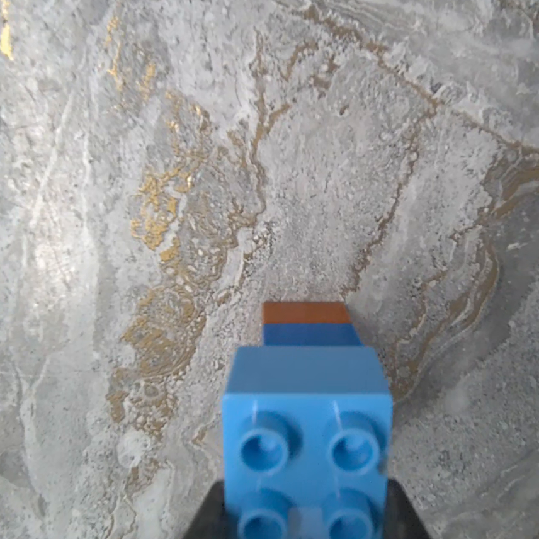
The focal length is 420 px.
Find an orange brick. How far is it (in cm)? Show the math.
Pixel: (279, 312)
Edge pixels: (262, 312), (347, 312)
Apparent size = 347 − 262 = 85 px
True size ≈ 3.1 cm
Distance from the camera = focal length × true size ÷ apparent size = 420 × 3.1 ÷ 85 = 15.3 cm
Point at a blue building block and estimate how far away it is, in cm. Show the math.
Pixel: (308, 398)
Edge pixels: (225, 498), (385, 498)
Apparent size = 385 − 225 = 160 px
True size ≈ 3.1 cm
Distance from the camera = focal length × true size ÷ apparent size = 420 × 3.1 ÷ 160 = 8.1 cm
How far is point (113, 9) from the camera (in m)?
0.132
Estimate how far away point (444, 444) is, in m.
0.189
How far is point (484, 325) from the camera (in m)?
0.175
